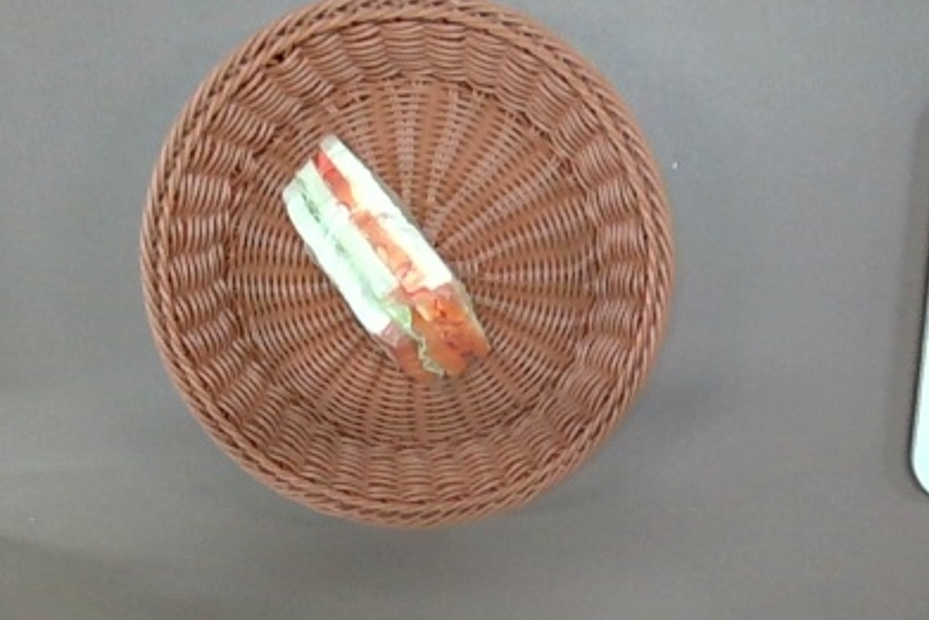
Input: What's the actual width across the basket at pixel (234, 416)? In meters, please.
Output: Approximately 0.289 m
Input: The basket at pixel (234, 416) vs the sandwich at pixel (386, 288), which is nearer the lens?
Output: The sandwich
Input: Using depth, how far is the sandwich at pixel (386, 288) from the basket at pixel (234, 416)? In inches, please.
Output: Approximately 5.7 in
